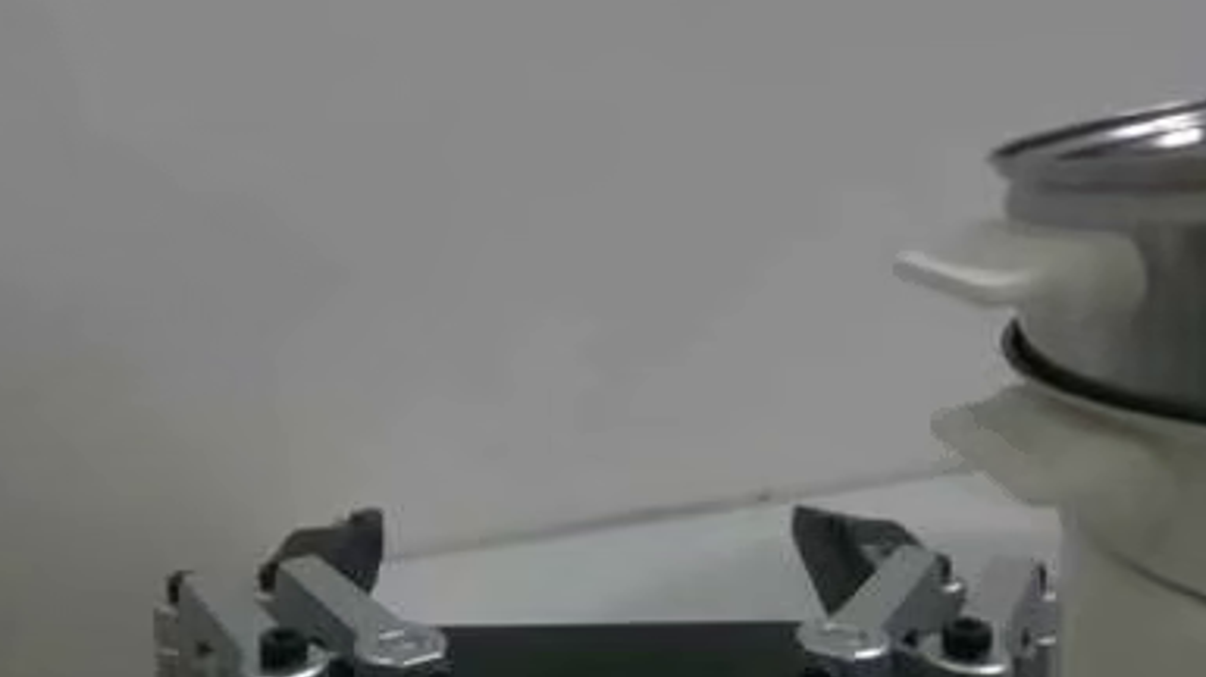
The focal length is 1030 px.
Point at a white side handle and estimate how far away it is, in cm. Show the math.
Position in the image: (1007, 264)
Edges: (900, 255), (1144, 276)
Apparent size = √((1144 - 900)² + (276 - 255)²) = 245 px
Real size ≈ 7.8 cm
Distance from the camera = focal length · real size / apparent size = 1030 · 7.8 / 245 = 32.8 cm
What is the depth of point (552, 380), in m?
0.67
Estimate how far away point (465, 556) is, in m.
0.67
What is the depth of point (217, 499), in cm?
69.5
